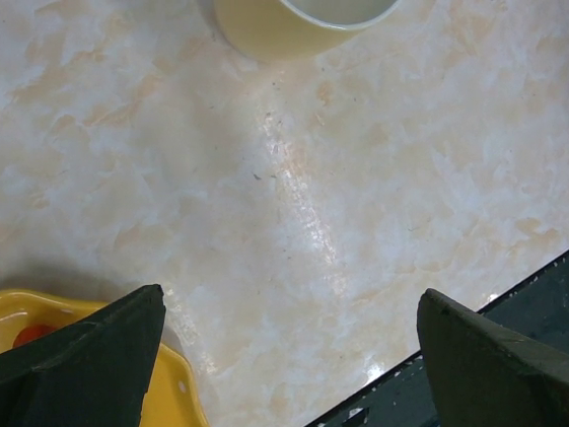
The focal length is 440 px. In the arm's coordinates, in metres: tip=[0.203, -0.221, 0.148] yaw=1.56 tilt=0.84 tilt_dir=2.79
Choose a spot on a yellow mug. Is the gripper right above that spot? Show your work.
Yellow mug: at (277, 29)
Spot straight below the gripper: (210, 254)
Gap right in the picture ≈ 0.016 m
Gap up in the picture ≈ 0.110 m
Picture right, in the arm's axes = (cos(yaw), sin(yaw)) = (cos(1.56), sin(1.56)) = (0.011, 1.000)
Picture up, in the arm's axes = (-sin(yaw), cos(yaw)) = (-1.000, 0.011)
Move = gap right × picture right + gap up × picture up = 0.016 × (0.011, 1.000) + 0.110 × (-1.000, 0.011) = (-0.110, 0.017) m
Goal = tip + move = (0.203, -0.221) + (-0.110, 0.017) = (0.093, -0.204) m
Length of the move = √((-0.110)² + 0.017²) = 0.111 m
Lined up (within 0.02 m)? 0.111 ≥ 0.02, so no
